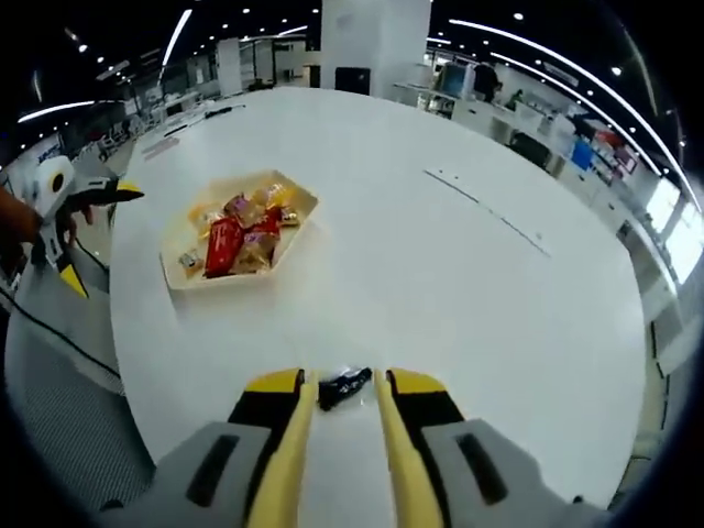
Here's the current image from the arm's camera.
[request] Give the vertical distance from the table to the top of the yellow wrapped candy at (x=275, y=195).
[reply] 4.0 cm
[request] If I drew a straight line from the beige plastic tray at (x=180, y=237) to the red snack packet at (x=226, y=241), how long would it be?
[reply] 10.7 cm
